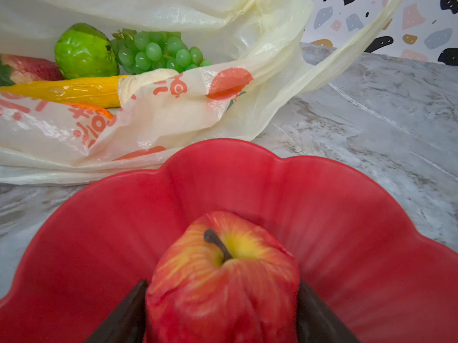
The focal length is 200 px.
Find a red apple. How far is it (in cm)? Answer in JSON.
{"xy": [222, 303], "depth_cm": 6.5}
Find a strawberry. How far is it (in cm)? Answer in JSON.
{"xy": [13, 69], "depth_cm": 21.0}
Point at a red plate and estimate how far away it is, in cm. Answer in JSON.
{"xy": [415, 300], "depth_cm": 11.1}
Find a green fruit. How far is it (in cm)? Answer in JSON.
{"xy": [84, 54], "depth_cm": 23.1}
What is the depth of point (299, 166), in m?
0.143
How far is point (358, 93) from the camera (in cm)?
30.2
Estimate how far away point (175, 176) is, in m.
0.140
